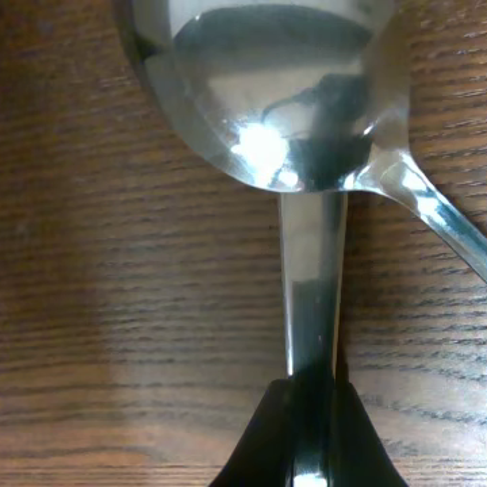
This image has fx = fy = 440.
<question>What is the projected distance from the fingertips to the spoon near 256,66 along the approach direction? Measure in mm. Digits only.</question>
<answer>13</answer>
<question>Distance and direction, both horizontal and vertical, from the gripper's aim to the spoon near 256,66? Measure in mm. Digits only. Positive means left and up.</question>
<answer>+9, +67</answer>
